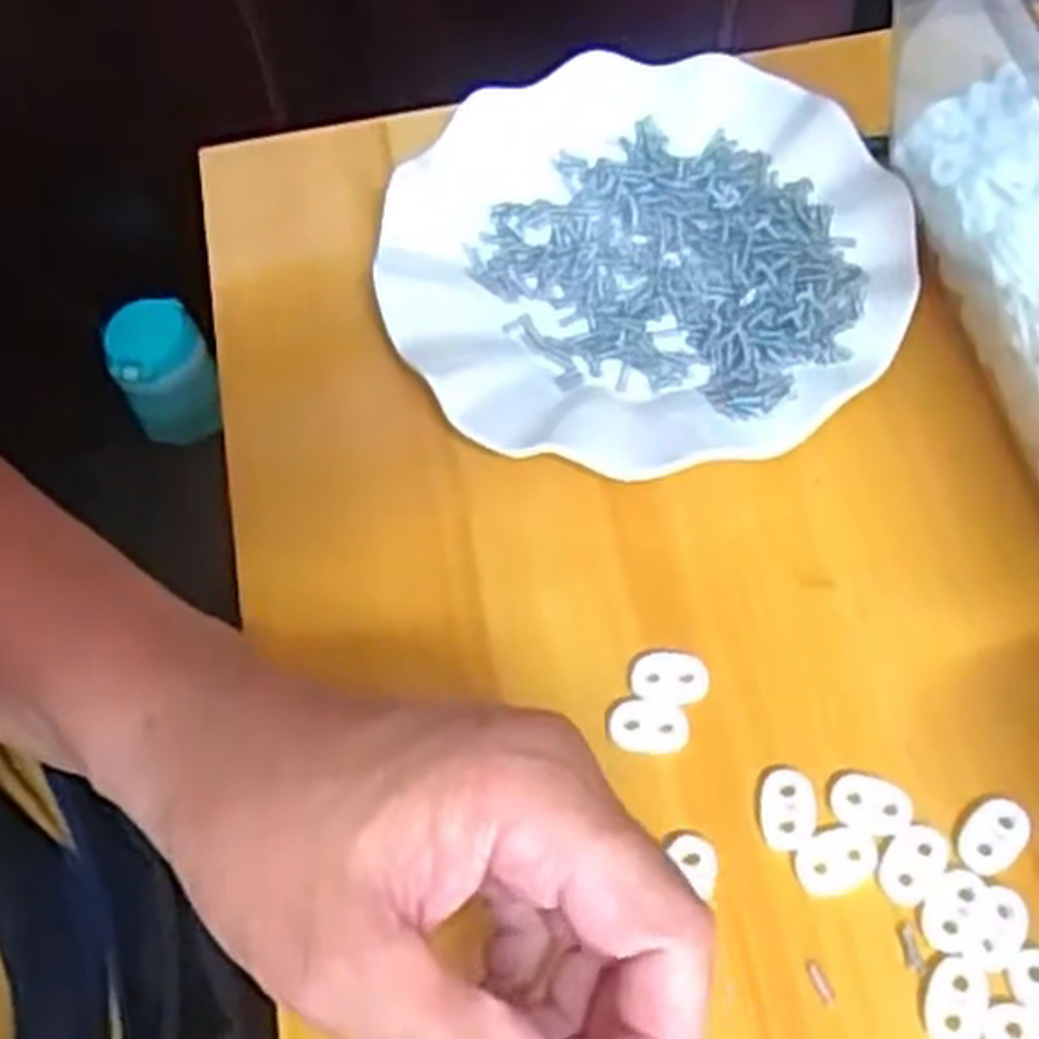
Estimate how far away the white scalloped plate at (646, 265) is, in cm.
45.5
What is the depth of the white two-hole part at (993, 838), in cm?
35.3
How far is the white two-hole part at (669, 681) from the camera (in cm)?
38.0
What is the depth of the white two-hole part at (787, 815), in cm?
35.9
